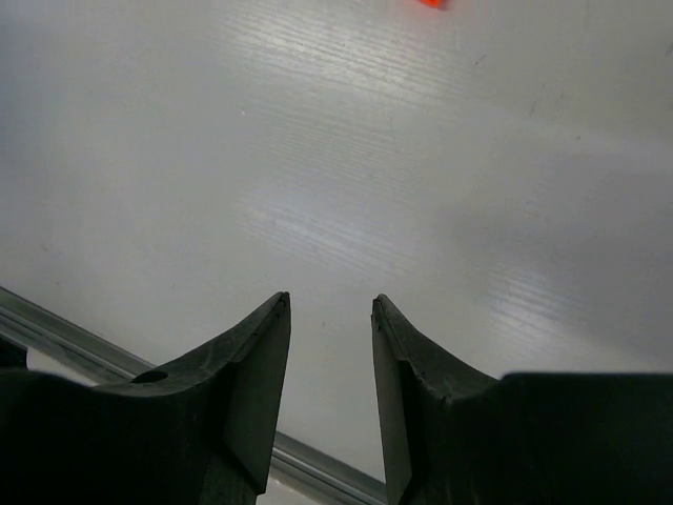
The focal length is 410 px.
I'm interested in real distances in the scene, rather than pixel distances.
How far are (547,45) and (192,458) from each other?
23.6 cm

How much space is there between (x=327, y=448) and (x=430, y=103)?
30.6 cm

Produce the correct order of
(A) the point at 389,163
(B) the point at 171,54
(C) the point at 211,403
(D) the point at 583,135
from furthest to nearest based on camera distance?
(B) the point at 171,54 → (A) the point at 389,163 → (D) the point at 583,135 → (C) the point at 211,403

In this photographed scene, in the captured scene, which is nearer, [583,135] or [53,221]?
[583,135]

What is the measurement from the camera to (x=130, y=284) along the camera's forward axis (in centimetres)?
39.0

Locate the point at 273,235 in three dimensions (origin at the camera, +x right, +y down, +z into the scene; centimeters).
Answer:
(-5.4, -1.1, 31.0)

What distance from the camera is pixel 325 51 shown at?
0.813 feet

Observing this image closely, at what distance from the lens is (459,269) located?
26.8cm

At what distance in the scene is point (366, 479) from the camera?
1.225 ft

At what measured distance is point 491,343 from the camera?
27.9 cm

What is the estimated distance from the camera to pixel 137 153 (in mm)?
328

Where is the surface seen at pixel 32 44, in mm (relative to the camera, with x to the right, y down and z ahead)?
(-250, -163, 326)

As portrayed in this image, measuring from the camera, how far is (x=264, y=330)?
106mm

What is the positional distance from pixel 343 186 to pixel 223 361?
0.665 ft

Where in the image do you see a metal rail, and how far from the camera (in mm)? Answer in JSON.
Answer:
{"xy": [63, 352], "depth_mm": 477}

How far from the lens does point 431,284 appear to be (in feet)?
0.91

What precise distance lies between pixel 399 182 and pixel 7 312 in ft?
1.65

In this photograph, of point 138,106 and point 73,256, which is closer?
point 138,106
